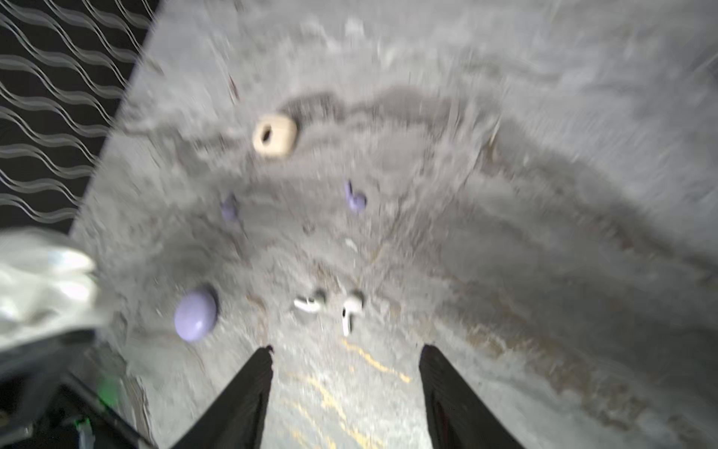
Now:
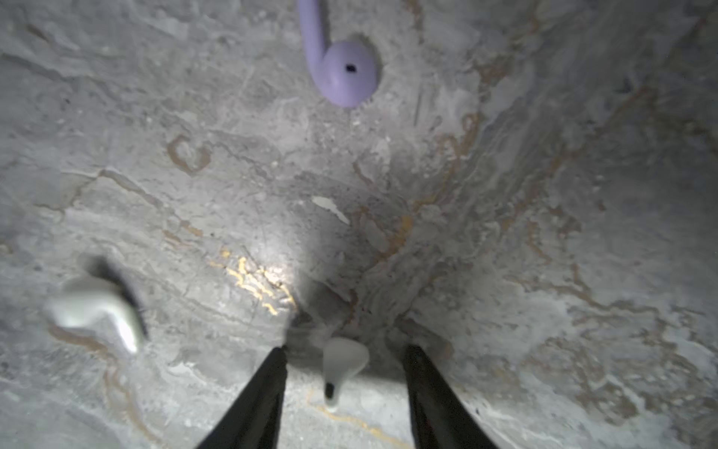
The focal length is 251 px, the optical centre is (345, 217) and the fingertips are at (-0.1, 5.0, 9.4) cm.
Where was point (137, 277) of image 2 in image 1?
[282, 272]
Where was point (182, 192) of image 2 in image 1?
[304, 240]
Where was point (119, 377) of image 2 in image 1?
[264, 319]
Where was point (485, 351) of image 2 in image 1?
[416, 308]
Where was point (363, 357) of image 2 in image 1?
[362, 309]
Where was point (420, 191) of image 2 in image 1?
[382, 237]
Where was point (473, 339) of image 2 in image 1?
[409, 302]
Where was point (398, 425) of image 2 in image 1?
[378, 353]
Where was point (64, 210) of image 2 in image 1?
[266, 247]
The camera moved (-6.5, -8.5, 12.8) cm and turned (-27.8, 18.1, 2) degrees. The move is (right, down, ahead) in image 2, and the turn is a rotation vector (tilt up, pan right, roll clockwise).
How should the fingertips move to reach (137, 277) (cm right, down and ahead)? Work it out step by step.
Match in image 1: (282, 272)
Lens distortion: small
With the camera's turn undone = (282, 272) rotated by (27.8, -18.1, -2) degrees = (184, 150)
Disparity in y = 150 - 277 = -127 px
Pixels from centre = 150 - 217 = -67 px
Depth = (focal length × move down - pixels from centre × move ahead) / disparity = (251 × (-8.5) - (-67) × 12.8) / (-127) = (-2133.5 - (-857.6)) / (-127) = -1275.9 / (-127) = 10.0 cm
Right of the camera ≈ -8.3 cm
Down from the camera ≈ 2.2 cm
Offset = (right, down, depth) - fingertips = (-8.3, 2.2, 10.0) - (-0.1, 5.0, 9.4) = (-8.2, -2.8, 0.6) cm
Would closing now pinch that exact spot? no
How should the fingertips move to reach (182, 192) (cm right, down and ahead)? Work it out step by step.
Match in image 1: (304, 240)
Lens distortion: small
With the camera's turn undone = (304, 240) rotated by (27.8, -18.1, -2) degrees = (204, 110)
Disparity in y = 110 - 192 = -82 px
Pixels from centre = 110 - 217 = -107 px
Depth = (focal length × move down - pixels from centre × move ahead) / disparity = (251 × (-8.5) - (-107) × 12.8) / (-82) = (-2133.5 - (-1369.6)) / (-82) = -763.9 / (-82) = 9.3 cm
Right of the camera = (x - centre x) × depth / focal length = (182 - 345) × 9.3 / 251 = -6.0 cm
Down from the camera = (y - centre y) × depth / focal length = (192 - 217) × 9.3 / 251 = -0.9 cm
Offset = (right, down, depth) - fingertips = (-6.0, -0.9, 9.3) - (-0.1, 5.0, 9.4) = (-5.9, -5.9, -0.1) cm
Would closing now pinch that exact spot? no
